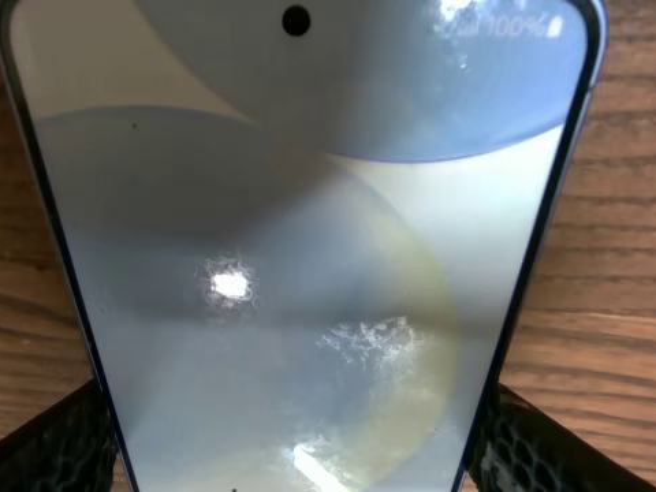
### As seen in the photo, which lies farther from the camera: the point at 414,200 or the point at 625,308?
The point at 625,308 is further away.

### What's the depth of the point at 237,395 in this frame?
I'd estimate 3.2 inches.

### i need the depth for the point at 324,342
Close to 3.0 inches.

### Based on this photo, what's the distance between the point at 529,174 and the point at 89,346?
About 3.0 inches.

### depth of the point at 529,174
Looks like 2.4 inches.

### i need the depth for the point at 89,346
3.0 inches or so.

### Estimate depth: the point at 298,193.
The point at 298,193 sits about 2.4 inches away.

